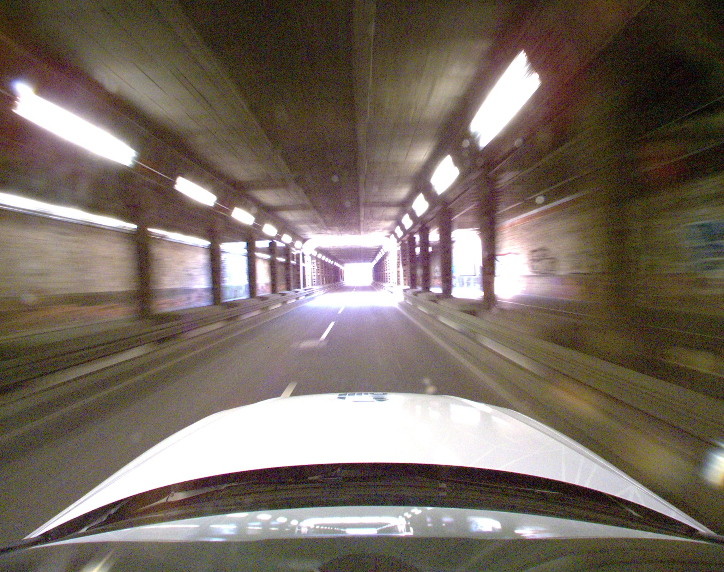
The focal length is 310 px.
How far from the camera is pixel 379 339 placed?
759 cm

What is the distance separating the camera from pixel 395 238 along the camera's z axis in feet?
70.7

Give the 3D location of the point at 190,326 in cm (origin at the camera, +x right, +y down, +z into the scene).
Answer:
(-435, 102, 775)

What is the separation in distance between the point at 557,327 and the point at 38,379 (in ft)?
23.3

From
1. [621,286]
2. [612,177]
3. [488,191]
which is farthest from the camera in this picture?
[488,191]

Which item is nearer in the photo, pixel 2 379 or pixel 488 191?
pixel 2 379

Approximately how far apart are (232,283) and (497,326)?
80.8 feet

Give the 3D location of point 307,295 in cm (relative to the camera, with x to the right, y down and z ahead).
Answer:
(-447, 74, 2484)

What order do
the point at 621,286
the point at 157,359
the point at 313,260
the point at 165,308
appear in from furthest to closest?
the point at 313,260 > the point at 165,308 > the point at 157,359 > the point at 621,286

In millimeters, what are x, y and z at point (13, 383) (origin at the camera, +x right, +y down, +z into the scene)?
(-4257, 1172, 3723)

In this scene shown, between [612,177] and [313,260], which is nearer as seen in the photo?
[612,177]

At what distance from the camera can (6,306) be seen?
925 centimetres

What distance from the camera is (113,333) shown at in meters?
5.39

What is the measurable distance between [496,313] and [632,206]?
2792 mm

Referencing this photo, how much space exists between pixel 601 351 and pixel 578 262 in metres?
11.3

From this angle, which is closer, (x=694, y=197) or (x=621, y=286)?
(x=621, y=286)

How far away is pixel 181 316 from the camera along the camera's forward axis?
7.64 metres

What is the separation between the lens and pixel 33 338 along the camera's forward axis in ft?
15.5

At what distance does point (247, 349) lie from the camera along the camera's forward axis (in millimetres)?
7157

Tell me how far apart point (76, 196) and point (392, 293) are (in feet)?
63.7

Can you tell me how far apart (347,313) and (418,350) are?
23.6ft

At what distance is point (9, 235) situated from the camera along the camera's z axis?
9.43 m

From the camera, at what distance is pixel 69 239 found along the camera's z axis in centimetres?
1145
